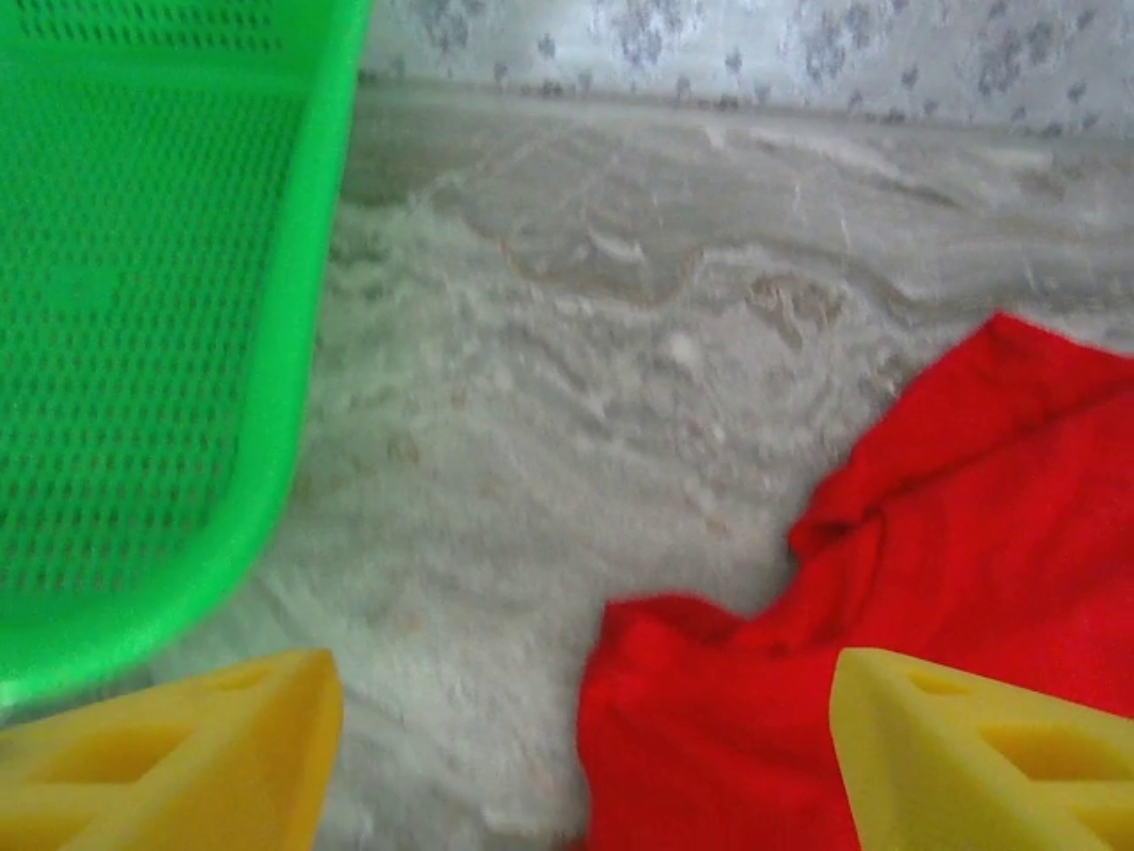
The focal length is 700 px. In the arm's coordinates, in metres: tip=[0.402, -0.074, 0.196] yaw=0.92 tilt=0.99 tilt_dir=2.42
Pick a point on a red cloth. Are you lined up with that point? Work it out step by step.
Red cloth: pixel (966, 545)
Spot straight below the gripper: (531, 780)
Error right in the image ≈ 0.181 m
Error up in the image ≈ 0.090 m
Image right, in the arm's axes = (cos(yaw), sin(yaw)) = (cos(0.92), sin(0.92)) = (0.606, 0.796)
Image up, in the arm's axes = (-sin(yaw), cos(yaw)) = (-0.796, 0.606)
Move = error right × image right + error up × image up = 0.181 × (0.606, 0.796) + 0.090 × (-0.796, 0.606) = (0.038, 0.199) m
Goal = tip + move = (0.402, -0.074) + (0.038, 0.199) = (0.440, 0.125) m
Length of the move = √(0.038² + 0.199²) = 0.203 m
Lined up (within 0.02 m)? 0.203 ≥ 0.02, so no
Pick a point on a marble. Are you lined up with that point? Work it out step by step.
Marble: pixel (615, 323)
Spot straight below the gripper: (531, 780)
Error right in the image ≈ 0.033 m
Error up in the image ≈ 0.200 m
Image right, in the arm's axes = (cos(yaw), sin(yaw)) = (cos(0.92), sin(0.92)) = (0.606, 0.796)
Image up, in the arm's axes = (-sin(yaw), cos(yaw)) = (-0.796, 0.606)
Move = error right × image right + error up × image up = 0.033 × (0.606, 0.796) + 0.200 × (-0.796, 0.606) = (-0.139, 0.147) m
Goal = tip + move = (0.402, -0.074) + (-0.139, 0.147) = (0.263, 0.073) m
Length of the move = √((-0.139)² + 0.147²) = 0.202 m
Lined up (within 0.02 m)? 0.202 ≥ 0.02, so no
